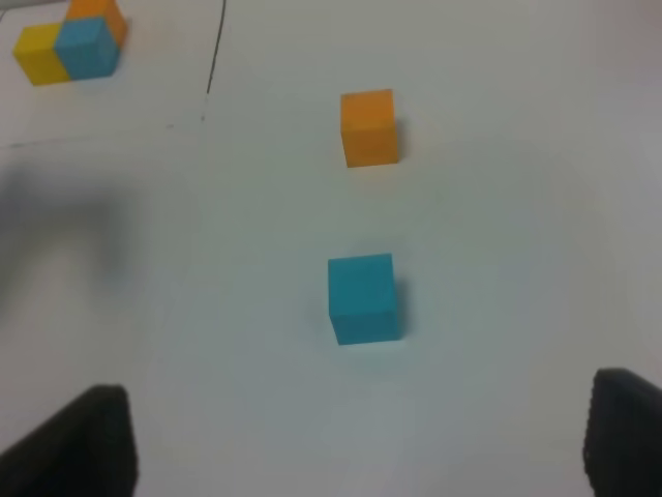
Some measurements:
Operator: quick one: in the image, would the orange block at pixel <368, 132> go down or up to get to the yellow block at pixel <35, 54>?
Robot: Up
Operator: Locate the orange block at pixel <368, 132> first; is the yellow block at pixel <35, 54> on its left or right side in the image?
Robot: Left
Operator: Is the orange block at pixel <368, 132> slimmer than 90 mm? Yes or no?
Robot: Yes
